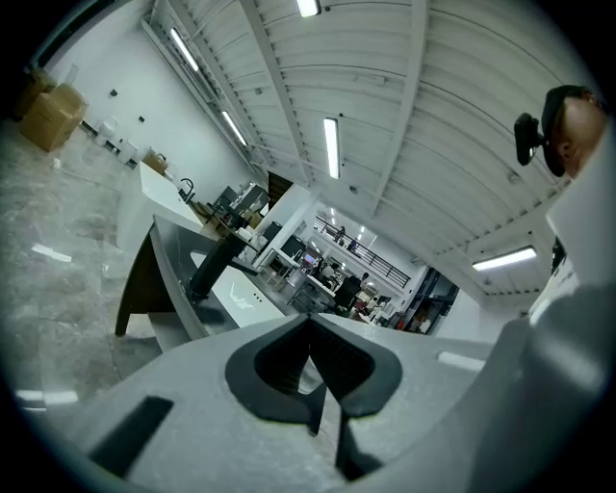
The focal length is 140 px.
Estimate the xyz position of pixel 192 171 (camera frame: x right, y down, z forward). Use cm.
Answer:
(-374.6, -230.4, 366.2)

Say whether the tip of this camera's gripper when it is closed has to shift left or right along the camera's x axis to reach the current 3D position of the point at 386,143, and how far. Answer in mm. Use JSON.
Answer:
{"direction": "right", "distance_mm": 1077}

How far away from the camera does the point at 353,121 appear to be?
5.451ft

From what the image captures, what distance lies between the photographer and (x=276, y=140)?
3212 mm

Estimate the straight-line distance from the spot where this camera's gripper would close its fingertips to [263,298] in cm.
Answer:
58.9

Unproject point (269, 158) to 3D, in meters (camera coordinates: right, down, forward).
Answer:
(-1.265, -2.727, 4.193)

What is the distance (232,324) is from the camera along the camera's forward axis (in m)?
0.305

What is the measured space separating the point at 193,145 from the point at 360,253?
656.3 centimetres

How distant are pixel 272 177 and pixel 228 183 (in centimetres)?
172.1

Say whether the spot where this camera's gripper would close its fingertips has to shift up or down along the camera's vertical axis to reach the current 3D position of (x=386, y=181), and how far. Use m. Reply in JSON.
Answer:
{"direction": "up", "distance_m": 1.039}

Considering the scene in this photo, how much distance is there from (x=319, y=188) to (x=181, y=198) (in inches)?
126.68

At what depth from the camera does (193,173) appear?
12.273 ft

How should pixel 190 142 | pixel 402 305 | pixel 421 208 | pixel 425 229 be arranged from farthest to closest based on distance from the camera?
pixel 402 305
pixel 190 142
pixel 425 229
pixel 421 208

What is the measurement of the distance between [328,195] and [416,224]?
2253 mm

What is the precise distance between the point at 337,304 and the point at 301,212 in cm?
251.7

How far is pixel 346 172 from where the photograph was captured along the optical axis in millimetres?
2776

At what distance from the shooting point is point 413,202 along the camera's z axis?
2.219 metres

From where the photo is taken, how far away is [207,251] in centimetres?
55.8

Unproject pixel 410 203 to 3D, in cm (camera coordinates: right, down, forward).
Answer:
(185.3, -72.3, 228.3)

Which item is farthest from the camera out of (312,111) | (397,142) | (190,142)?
(190,142)

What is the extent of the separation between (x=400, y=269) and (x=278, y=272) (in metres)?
4.618

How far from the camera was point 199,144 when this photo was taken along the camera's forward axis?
333.8 cm

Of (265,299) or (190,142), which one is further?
(190,142)

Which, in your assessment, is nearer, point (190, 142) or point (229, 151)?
point (190, 142)

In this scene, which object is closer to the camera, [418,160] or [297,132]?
[418,160]

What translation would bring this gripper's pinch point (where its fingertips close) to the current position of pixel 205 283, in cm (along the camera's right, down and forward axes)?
(-25.5, 4.3, 19.1)

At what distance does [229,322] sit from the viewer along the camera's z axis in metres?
0.304
